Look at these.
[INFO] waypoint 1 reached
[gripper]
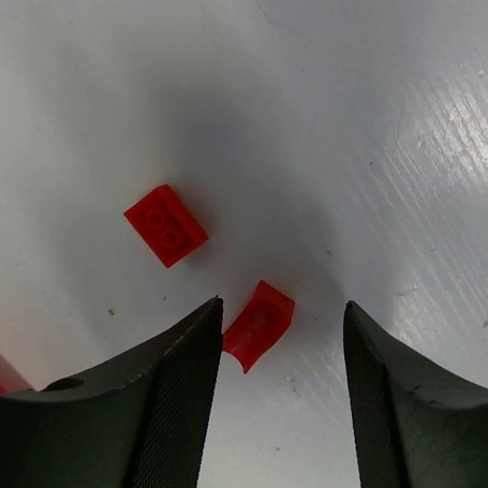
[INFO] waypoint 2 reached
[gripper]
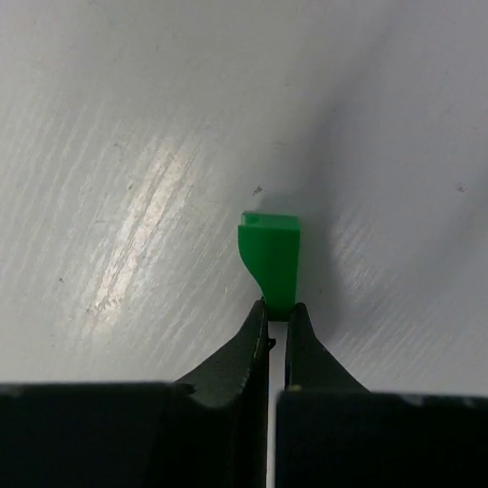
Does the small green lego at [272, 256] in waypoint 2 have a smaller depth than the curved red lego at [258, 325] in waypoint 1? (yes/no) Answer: yes
